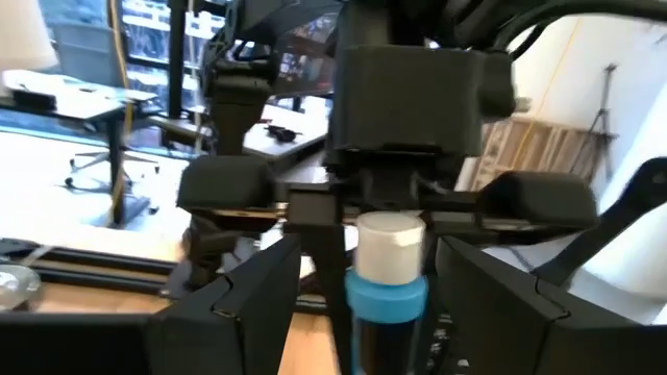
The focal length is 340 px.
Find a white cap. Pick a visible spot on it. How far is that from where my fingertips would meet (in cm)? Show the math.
Where the fingertips would meet: pixel (368, 249), depth ≈ 11.0 cm
White cap: pixel (388, 256), depth ≈ 12.6 cm
Forward = object depth - fingertip depth = 12.6 - 11.0 = 1.6 cm
Right of the fingertips ≈ 0.9 cm
Down from the fingertips ≈ 0.6 cm
Total distance = sqrt(forward^2 + right^2 + down^2) = sqrt(1.6^2 + 0.9^2 + 0.6^2) = 1.9 cm
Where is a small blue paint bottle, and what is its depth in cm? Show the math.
Position in the image: (386, 281)
Opposite edges: (347, 293), (425, 293)
Apparent size = 425 - 347 = 78 px
Actual size ≈ 3.0 cm
Depth = focal length * actual size / apparent size = 340 * 3.0 / 78 = 13.1 cm
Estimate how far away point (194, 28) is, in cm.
101.3
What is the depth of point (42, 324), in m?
0.035
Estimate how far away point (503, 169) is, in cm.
338.1
